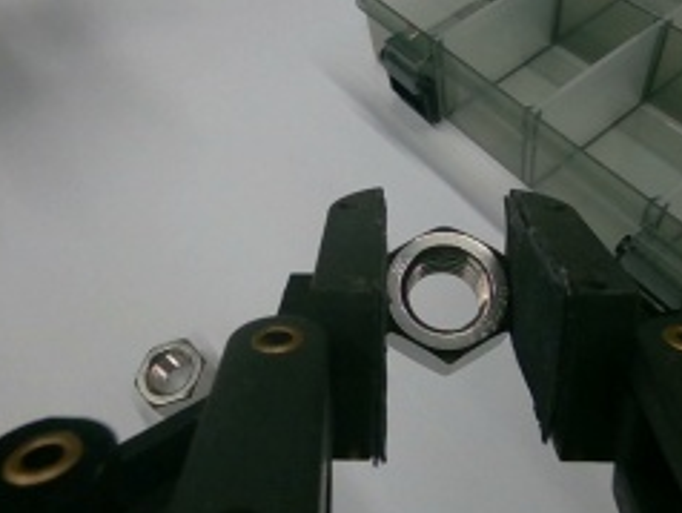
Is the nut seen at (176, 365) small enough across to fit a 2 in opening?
Yes

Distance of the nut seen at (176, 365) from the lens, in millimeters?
201 mm

